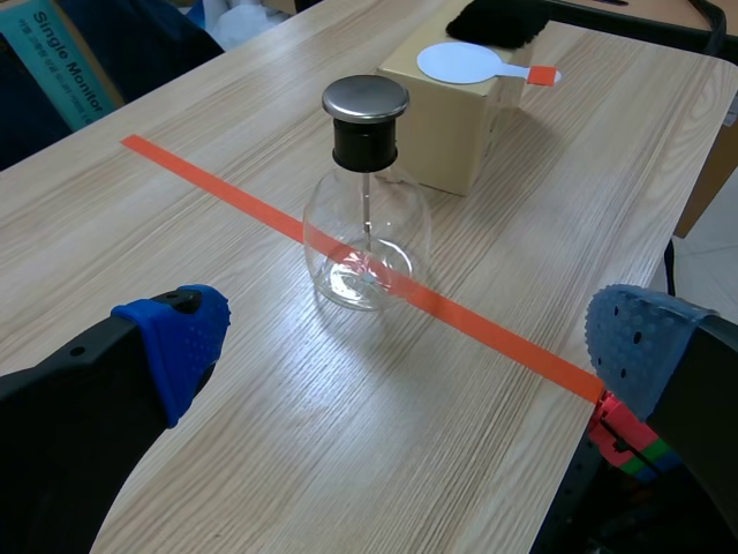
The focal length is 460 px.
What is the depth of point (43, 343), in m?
0.340
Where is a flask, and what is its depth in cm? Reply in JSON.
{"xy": [367, 214], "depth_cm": 29.1}
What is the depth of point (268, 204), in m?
0.425
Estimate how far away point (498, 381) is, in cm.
30.9
